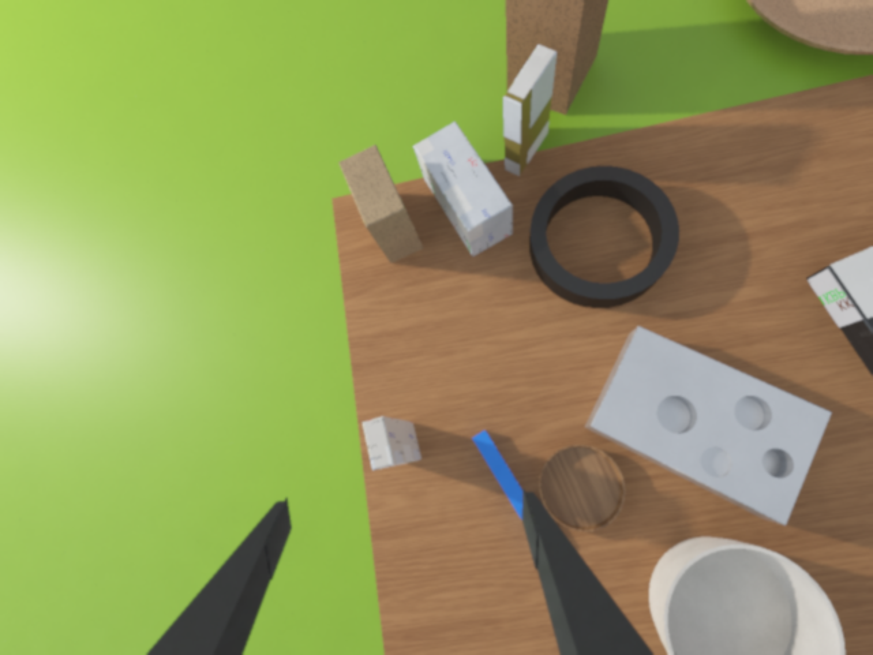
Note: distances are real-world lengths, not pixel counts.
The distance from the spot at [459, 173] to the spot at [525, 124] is 5 centimetres.
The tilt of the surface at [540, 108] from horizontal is 90 deg.
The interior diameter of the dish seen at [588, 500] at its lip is 5 centimetres.
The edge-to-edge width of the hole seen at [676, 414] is 2 centimetres.
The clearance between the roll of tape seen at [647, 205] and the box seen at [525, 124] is 3 centimetres.
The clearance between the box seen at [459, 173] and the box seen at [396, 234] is 2 centimetres.
